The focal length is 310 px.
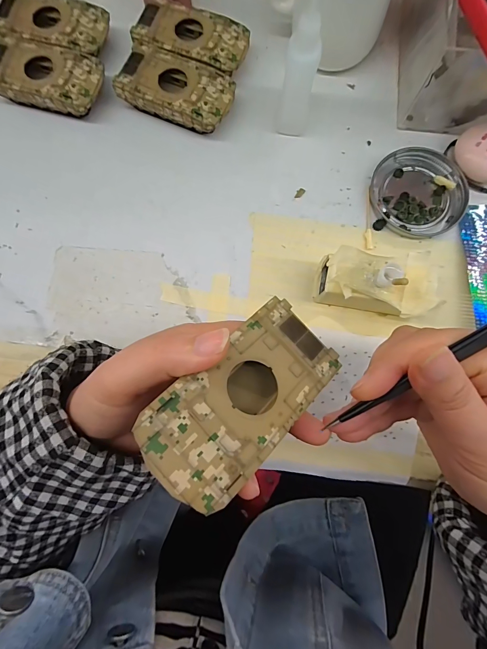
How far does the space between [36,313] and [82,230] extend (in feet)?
0.256

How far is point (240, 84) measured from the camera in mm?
292

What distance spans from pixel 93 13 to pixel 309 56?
0.204 metres

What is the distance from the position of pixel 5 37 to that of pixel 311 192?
29.4cm

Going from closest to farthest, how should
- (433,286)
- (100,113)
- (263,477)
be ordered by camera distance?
(433,286), (100,113), (263,477)

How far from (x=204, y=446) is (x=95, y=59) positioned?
1.085 ft

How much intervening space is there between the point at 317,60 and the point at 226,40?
0.097 metres

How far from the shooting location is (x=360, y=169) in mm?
274

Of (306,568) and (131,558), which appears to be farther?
(306,568)

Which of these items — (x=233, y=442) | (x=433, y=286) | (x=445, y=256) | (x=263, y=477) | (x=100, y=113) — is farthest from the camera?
(x=263, y=477)

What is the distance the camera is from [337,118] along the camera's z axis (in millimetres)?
284

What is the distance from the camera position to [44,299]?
0.835 feet

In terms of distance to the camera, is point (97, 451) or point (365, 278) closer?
point (97, 451)

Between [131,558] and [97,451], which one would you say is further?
[131,558]

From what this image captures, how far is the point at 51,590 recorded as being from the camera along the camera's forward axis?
0.604 ft

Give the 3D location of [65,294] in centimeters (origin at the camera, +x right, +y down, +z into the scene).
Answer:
(-14.5, -2.4, 25.5)

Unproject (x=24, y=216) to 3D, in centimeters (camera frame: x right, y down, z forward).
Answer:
(-18.7, -9.2, 26.7)

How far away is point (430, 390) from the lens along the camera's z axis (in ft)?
0.439

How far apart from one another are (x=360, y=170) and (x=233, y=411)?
0.245 meters

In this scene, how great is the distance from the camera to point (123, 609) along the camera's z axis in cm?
21.6

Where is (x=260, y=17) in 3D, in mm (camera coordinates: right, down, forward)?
(16, -290, 297)

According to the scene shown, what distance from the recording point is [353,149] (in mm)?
278

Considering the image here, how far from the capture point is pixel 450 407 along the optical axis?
133 mm
